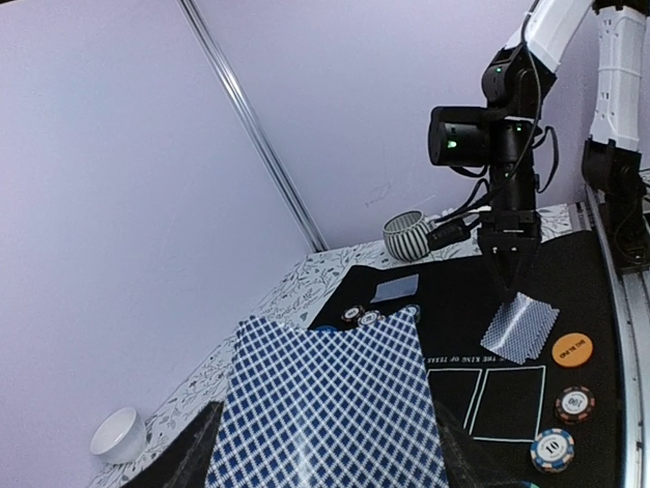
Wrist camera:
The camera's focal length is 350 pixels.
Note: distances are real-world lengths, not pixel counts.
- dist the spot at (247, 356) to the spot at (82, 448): 66.5 cm
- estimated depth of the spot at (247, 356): 10.7 cm
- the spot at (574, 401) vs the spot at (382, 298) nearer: The spot at (574, 401)
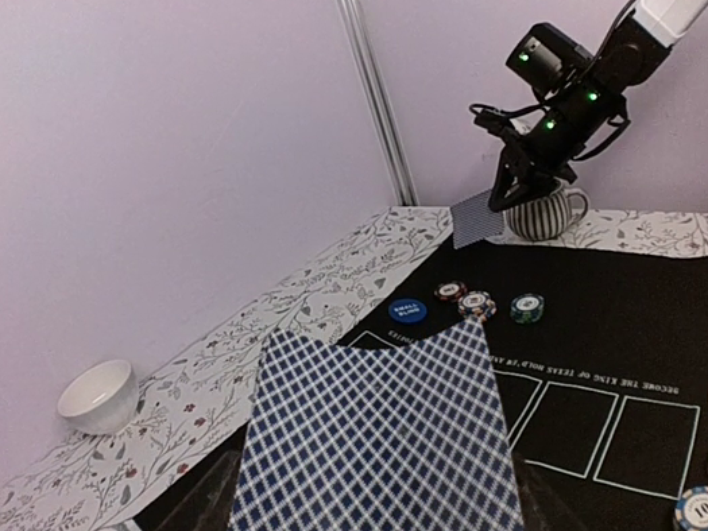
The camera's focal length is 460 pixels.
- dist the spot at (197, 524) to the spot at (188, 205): 65.4 cm
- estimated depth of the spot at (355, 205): 92.3 cm
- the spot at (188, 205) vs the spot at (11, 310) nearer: The spot at (11, 310)
